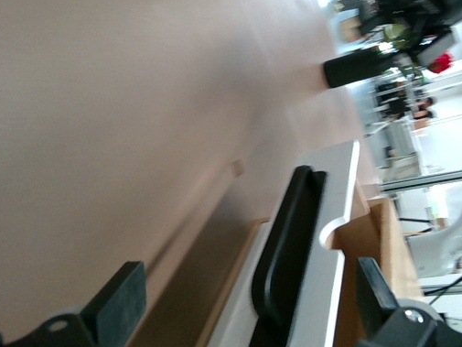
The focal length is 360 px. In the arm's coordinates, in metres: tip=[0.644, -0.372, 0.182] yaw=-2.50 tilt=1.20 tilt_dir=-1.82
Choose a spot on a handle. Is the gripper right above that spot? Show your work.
Handle: at (284, 248)
Spot straight below the gripper: (11, 293)
Error right in the image ~ 0.099 m
Error up in the image ~ 0.030 m
Image right, in the arm's axes = (cos(yaw), sin(yaw)) = (cos(-2.50), sin(-2.50)) = (-0.801, -0.598)
Image up, in the arm's axes = (-sin(yaw), cos(yaw)) = (0.598, -0.801)
Move = error right * image right + error up * image up = 0.099 * (-0.801, -0.598) + 0.030 * (0.598, -0.801) = (-0.061, -0.083) m
Goal = tip + move = (0.644, -0.372) + (-0.061, -0.083) = (0.583, -0.455) m
Distance to move = sqrt((-0.061)**2 + (-0.083)**2) = 0.103 m
Lined up (within 0.02 m)? 0.103 >= 0.02, so no
